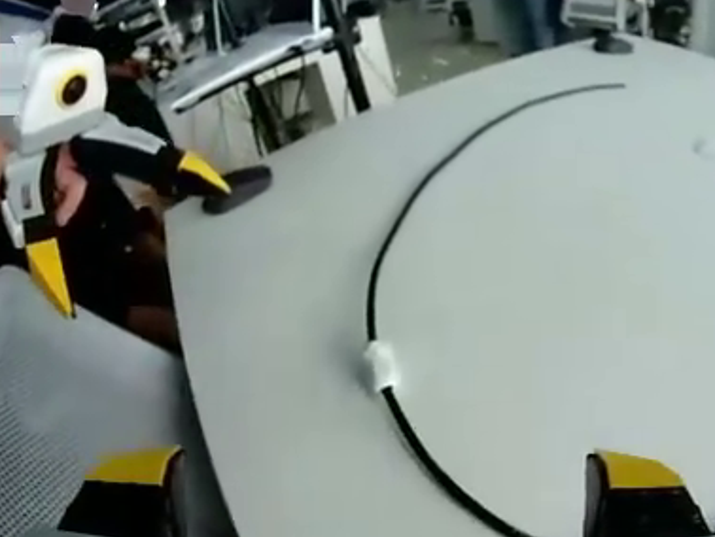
What's the distance to the surface at 568,382 from the camera position?
1: 1.904 meters
2: 0.438 meters
3: 0.913 meters
4: 0.210 meters
4
What's the additional depth of the surface at 644,345 compared with the surface at 655,498?
1: 0.228 meters
2: 0.093 meters
3: 0.146 meters
4: 0.059 meters
3
Compute the depth of the surface at 470,433 in camera coordinates.
1: 0.084 meters
2: 0.325 meters
3: 0.132 meters
4: 0.207 meters
4
What is the depth value of the surface at 277,286?
1: 0.181 meters
2: 0.677 meters
3: 0.350 meters
3
From the camera, how far is the surface at 418,78?
1: 3.041 meters
2: 10.164 meters
3: 5.559 meters
1
How far does the surface at 279,305 lie from the point of view of this shot?
1: 0.531 meters
2: 0.331 meters
2
